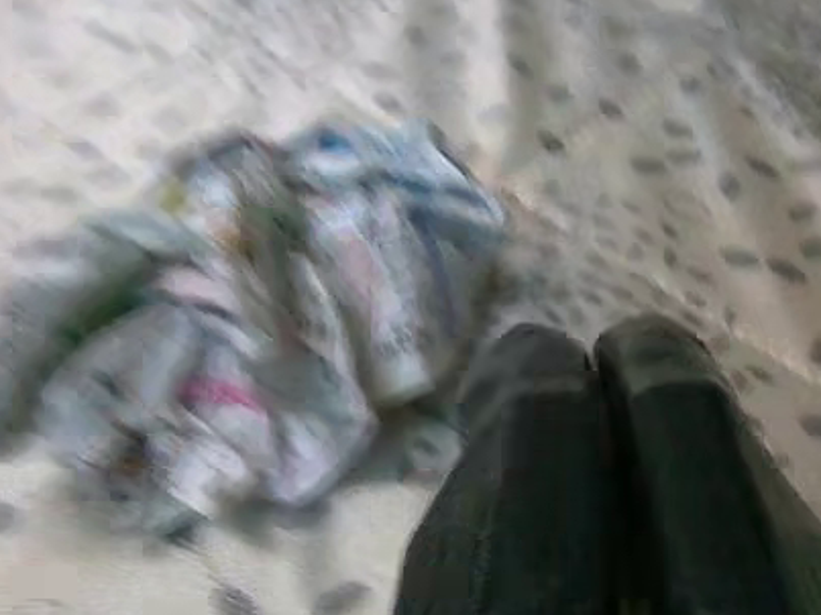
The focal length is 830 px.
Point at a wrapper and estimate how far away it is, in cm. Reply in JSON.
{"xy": [237, 326], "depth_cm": 14.3}
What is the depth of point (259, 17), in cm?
25.2
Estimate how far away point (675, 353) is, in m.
0.083
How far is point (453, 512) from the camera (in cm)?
6.6
